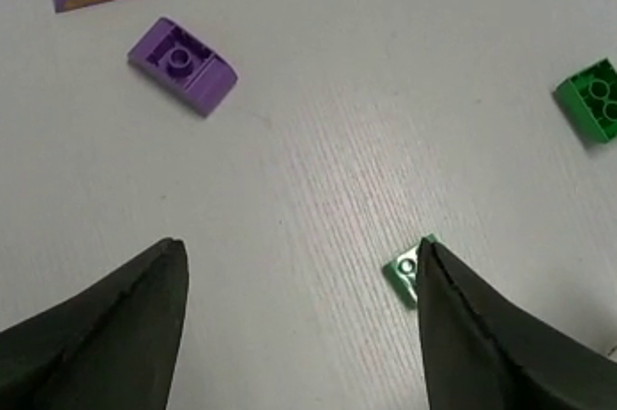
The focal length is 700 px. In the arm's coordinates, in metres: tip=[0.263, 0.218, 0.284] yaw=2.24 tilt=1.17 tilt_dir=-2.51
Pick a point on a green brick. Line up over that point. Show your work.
Green brick: at (598, 98)
Where the gripper would land: (278, 334)
Gap right in the image ≈ 0.195 m
Gap up in the image ≈ 0.143 m
Image right, in the arm's axes = (cos(yaw), sin(yaw)) = (cos(2.24), sin(2.24)) = (-0.620, 0.784)
Image up, in the arm's axes = (-sin(yaw), cos(yaw)) = (-0.784, -0.620)
Move = gap right × image right + gap up × image up = 0.195 × (-0.620, 0.784) + 0.143 × (-0.784, -0.620) = (-0.233, 0.064) m
Target = tip + move = (0.263, 0.218) + (-0.233, 0.064) = (0.030, 0.282) m
Distance to move = √((-0.233)² + 0.064²) = 0.242 m
Already lined up (within 0.02 m)? 0.242 ≥ 0.02, so no
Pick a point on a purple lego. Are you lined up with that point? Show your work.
Purple lego: at (189, 70)
Where the gripper would land: (278, 334)
Gap right in the image ≈ -0.057 m
Gap up in the image ≈ 0.155 m
Image right, in the arm's axes = (cos(yaw), sin(yaw)) = (cos(2.24), sin(2.24)) = (-0.620, 0.784)
Image up, in the arm's axes = (-sin(yaw), cos(yaw)) = (-0.784, -0.620)
Move = gap right × image right + gap up × image up = -0.057 × (-0.620, 0.784) + 0.155 × (-0.784, -0.620) = (-0.086, -0.141) m
Target = tip + move = (0.263, 0.218) + (-0.086, -0.141) = (0.177, 0.077) m
Distance to move = √((-0.086)² + (-0.141)²) = 0.165 m
Lined up (within 0.02 m)? 0.165 ≥ 0.02, so no
